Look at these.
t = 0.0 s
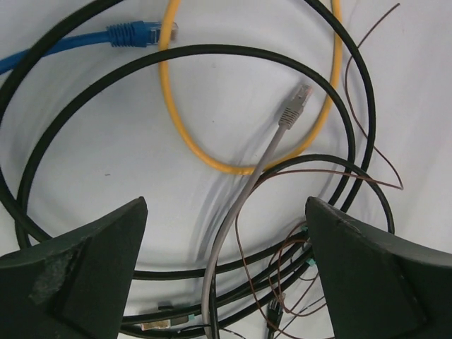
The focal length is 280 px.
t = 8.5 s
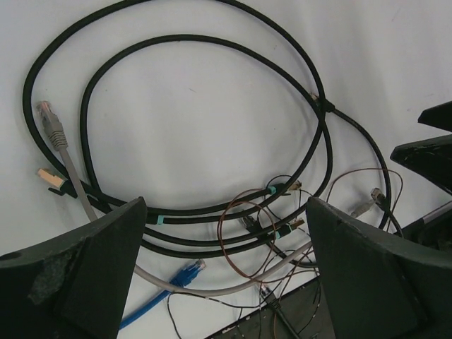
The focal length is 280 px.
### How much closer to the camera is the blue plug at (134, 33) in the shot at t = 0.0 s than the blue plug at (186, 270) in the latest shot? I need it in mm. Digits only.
112

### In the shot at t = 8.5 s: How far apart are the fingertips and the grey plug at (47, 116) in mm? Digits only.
186

